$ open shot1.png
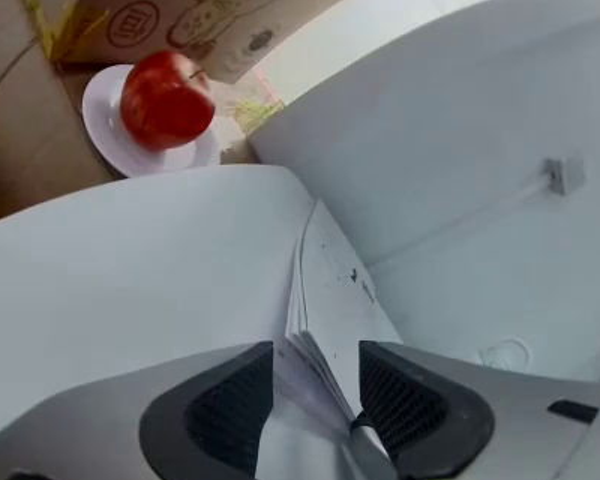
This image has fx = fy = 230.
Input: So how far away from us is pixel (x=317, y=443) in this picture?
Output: 4.3 in or so.
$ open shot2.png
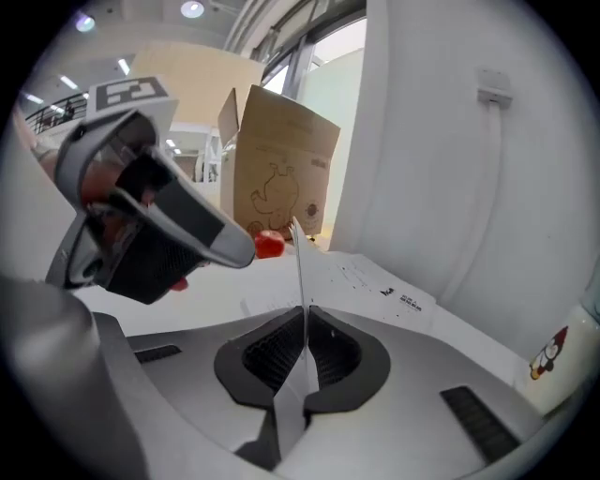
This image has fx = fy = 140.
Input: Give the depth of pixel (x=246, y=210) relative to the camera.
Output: 14.2 in from the camera.
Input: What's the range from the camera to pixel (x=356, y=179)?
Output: 14.4 in.
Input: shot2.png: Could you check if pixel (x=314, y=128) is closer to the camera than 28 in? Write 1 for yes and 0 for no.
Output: 1
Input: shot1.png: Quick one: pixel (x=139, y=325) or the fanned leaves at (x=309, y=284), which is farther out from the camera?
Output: The fanned leaves at (x=309, y=284) are further away.
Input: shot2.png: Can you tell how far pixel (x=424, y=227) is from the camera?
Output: Its depth is about 10.4 in.
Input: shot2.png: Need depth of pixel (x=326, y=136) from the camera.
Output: About 16.6 in.
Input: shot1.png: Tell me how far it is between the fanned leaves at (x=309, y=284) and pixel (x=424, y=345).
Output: Straight line: 21.9 in.
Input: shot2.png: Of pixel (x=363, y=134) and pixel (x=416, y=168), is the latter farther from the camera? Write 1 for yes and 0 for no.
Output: 0
